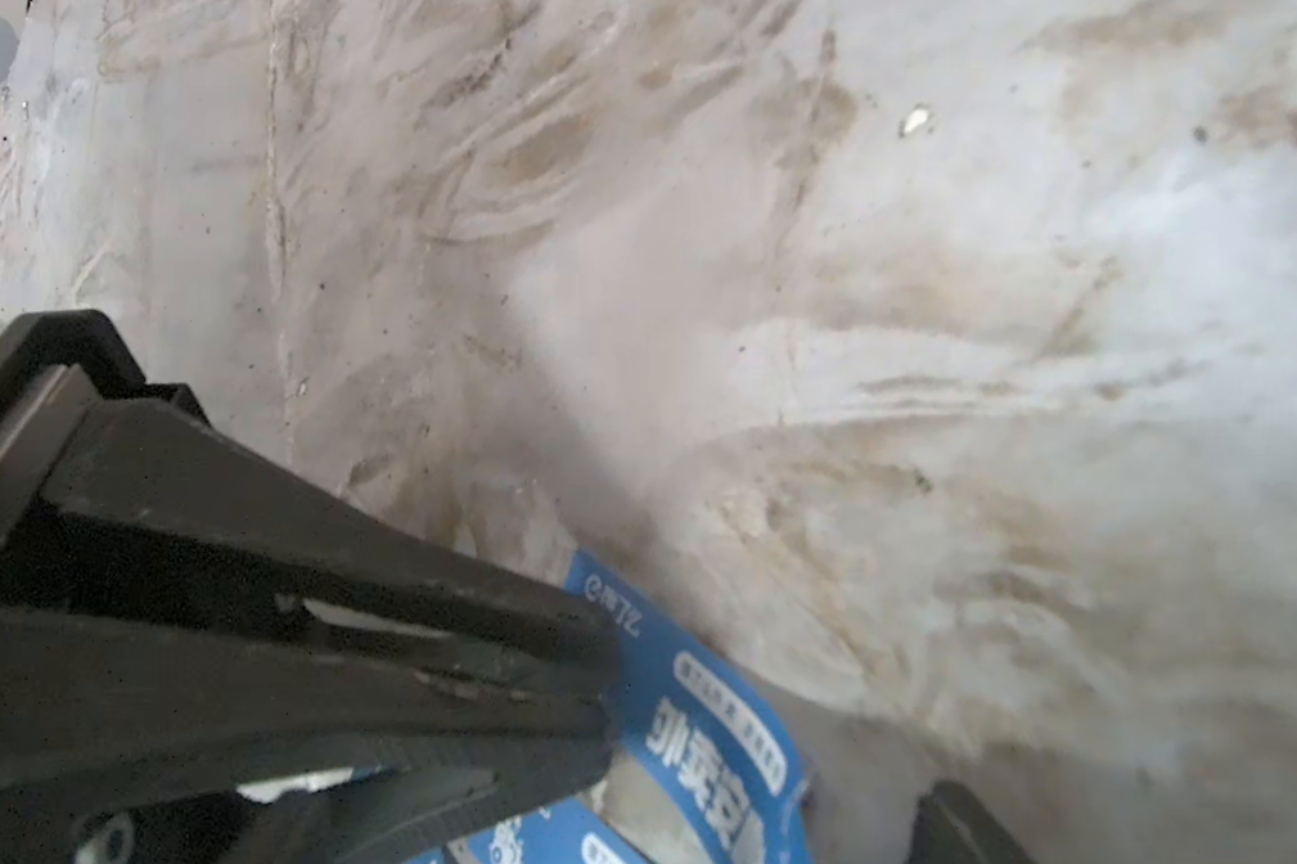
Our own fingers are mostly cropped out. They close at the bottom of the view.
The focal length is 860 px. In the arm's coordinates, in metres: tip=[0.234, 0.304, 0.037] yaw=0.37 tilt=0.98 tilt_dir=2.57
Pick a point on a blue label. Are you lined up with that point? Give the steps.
Blue label: pixel (705, 734)
Going straight down, the gripper lands at: (740, 801)
Offset right in the picture ≈ -0.006 m
Offset up in the picture ≈ 0.007 m
Picture right, in the arm's axes = (cos(yaw), sin(yaw)) = (cos(0.37), sin(0.37)) = (0.932, 0.362)
Picture up, in the arm's axes = (-sin(yaw), cos(yaw)) = (-0.362, 0.932)
Move = offset right · picture right + offset up · picture up = -0.006 · (0.932, 0.362) + 0.007 · (-0.362, 0.932) = (-0.008, 0.004) m
New position = tip + move = (0.234, 0.304) + (-0.008, 0.004) = (0.226, 0.308) m
Length of the move = √((-0.008)² + 0.004²) = 0.009 m
Lined up (within 0.02 m)? 0.009 < 0.02, so yes
